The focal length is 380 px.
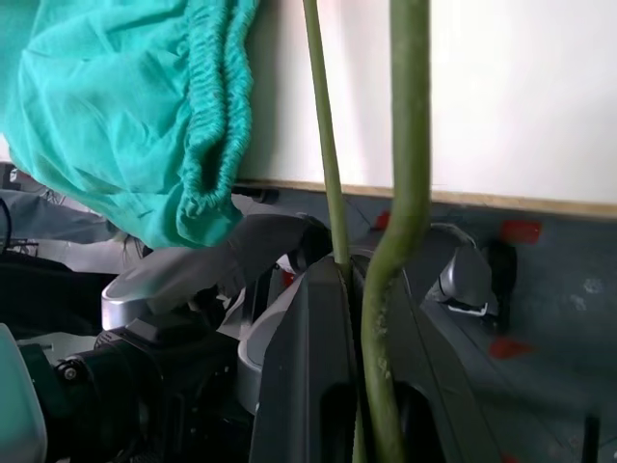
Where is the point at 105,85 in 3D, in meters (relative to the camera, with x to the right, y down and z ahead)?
(-0.091, -0.067, 0.171)

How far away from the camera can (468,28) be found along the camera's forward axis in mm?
101

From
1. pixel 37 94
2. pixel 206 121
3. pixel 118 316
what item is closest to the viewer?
pixel 206 121

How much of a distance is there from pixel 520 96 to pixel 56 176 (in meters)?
0.258

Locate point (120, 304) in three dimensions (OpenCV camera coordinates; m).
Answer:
(-0.203, 0.079, 0.415)

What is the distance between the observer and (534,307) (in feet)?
2.340

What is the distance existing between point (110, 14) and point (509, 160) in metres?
0.176

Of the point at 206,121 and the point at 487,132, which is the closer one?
the point at 487,132

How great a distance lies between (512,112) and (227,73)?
100 millimetres

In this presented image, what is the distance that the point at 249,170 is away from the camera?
16.2 centimetres

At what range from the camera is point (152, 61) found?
0.158m

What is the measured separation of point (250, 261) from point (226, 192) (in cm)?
38.8

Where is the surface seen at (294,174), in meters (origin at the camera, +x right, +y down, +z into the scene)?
(-0.004, -0.022, 0.148)

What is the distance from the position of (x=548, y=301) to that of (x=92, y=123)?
0.777 metres

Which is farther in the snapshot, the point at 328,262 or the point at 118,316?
the point at 118,316

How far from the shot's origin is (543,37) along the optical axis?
0.297 feet

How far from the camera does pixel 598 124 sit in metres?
0.089

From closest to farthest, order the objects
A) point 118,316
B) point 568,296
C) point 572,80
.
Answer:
point 572,80 → point 118,316 → point 568,296

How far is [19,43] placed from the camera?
0.234 metres

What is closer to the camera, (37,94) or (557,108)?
(557,108)

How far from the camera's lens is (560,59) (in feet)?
0.291

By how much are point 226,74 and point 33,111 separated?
0.149m

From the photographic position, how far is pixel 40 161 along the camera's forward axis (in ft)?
0.784
